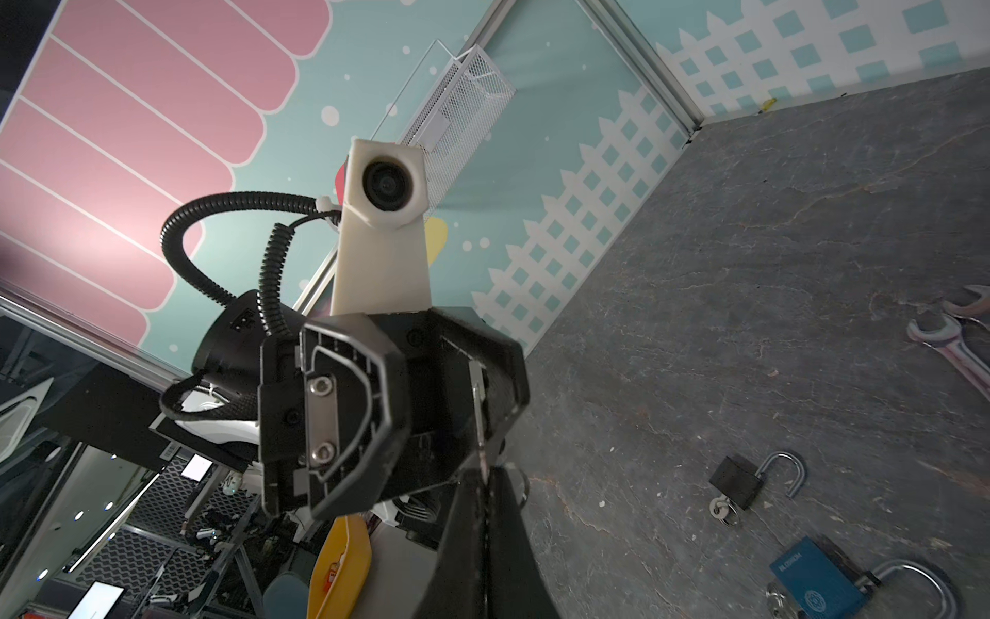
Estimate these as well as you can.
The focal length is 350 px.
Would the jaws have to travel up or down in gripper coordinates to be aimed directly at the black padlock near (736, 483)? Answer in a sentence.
In the gripper's frame, the vertical direction toward the black padlock near (736, 483) is down.
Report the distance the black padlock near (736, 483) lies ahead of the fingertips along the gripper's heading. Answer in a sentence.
The fingertips would draw level with the black padlock near (736, 483) after a forward move of 13.6 centimeters.
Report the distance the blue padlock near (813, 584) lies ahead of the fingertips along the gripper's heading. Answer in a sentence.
The fingertips would draw level with the blue padlock near (813, 584) after a forward move of 6.1 centimeters.
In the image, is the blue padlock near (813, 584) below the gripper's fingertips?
Yes.
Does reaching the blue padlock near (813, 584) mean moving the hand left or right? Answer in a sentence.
Relative to the end effector, the blue padlock near (813, 584) falls on the right.
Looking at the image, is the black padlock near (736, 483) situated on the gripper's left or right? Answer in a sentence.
To center on the black padlock near (736, 483), the arm must translate right.
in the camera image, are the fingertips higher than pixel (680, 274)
No.
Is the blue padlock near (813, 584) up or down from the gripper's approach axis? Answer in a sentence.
In the tool frame, pointing straight at the blue padlock near (813, 584) requires the gripper to move down.
